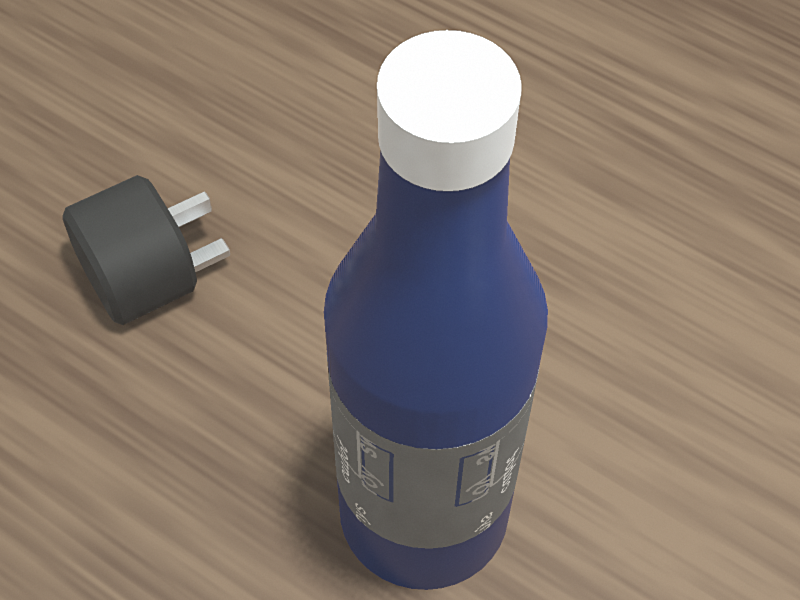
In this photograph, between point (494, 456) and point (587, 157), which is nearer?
point (494, 456)

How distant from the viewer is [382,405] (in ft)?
1.160

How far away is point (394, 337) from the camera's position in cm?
33.6

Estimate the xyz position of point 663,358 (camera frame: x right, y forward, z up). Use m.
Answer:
(0.100, 0.514, -0.022)

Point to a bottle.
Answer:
(435,322)

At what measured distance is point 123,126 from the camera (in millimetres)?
569

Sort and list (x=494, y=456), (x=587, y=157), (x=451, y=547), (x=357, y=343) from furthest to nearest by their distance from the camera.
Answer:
(x=587, y=157) > (x=451, y=547) > (x=494, y=456) > (x=357, y=343)

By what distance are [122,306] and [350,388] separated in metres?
0.165

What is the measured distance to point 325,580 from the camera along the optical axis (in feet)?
1.537

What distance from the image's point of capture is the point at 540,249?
53.9 cm

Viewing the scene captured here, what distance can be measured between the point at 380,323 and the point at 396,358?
0.034 ft

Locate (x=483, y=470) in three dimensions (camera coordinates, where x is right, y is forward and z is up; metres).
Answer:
(0.024, 0.390, -0.049)

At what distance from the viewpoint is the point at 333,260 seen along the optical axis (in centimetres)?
53.6

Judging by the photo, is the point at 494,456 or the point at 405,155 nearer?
the point at 405,155

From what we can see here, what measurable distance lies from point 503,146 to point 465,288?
4.8cm

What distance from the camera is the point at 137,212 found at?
1.628ft

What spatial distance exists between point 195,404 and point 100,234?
7.1 cm

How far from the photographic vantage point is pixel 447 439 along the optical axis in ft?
1.193
